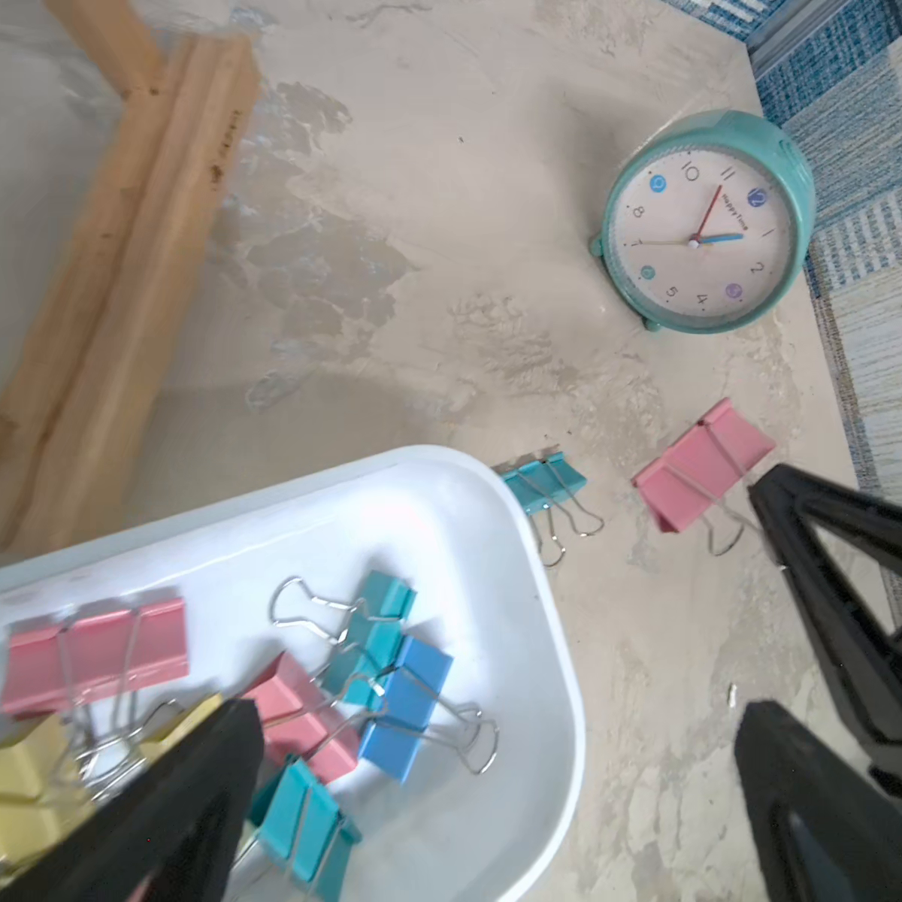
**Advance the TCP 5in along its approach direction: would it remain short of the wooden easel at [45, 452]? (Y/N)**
N

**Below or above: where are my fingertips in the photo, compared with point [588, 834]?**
above

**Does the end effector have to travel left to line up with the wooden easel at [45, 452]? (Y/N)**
Y

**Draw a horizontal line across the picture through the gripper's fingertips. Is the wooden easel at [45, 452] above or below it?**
above

